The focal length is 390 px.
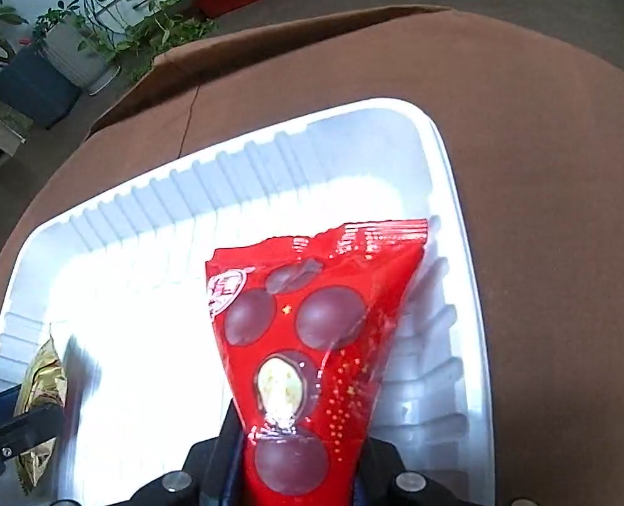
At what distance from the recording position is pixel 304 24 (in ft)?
0.835

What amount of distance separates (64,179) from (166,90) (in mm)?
144

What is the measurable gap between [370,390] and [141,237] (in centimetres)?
18.3

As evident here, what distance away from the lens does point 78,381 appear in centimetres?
18.9

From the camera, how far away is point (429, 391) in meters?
0.121

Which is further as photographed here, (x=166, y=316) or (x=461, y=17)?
(x=461, y=17)

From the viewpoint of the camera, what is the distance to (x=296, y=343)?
3.80 inches

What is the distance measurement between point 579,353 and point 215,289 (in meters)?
0.129

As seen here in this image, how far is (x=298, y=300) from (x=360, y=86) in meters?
0.166

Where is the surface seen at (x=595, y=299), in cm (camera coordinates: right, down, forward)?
(10.8, 1.3, 11.7)

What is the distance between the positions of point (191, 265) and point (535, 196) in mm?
169

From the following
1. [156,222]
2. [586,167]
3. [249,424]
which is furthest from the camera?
[156,222]

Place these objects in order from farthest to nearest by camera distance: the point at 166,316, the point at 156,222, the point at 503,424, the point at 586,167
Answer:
the point at 156,222
the point at 166,316
the point at 586,167
the point at 503,424

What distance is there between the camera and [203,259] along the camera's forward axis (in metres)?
0.194

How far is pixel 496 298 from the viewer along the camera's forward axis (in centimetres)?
13.3

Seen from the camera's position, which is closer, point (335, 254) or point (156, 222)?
point (335, 254)

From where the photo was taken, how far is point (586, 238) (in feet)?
0.424

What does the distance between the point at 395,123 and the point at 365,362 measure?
109 millimetres

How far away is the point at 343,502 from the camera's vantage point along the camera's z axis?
0.248 feet

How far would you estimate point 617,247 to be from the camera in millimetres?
122

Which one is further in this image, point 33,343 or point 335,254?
point 33,343

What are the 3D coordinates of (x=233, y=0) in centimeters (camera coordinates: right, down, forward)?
(-32.6, -116.3, 144.8)

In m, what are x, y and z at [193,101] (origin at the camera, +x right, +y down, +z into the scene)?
(-0.094, -0.126, 0.286)
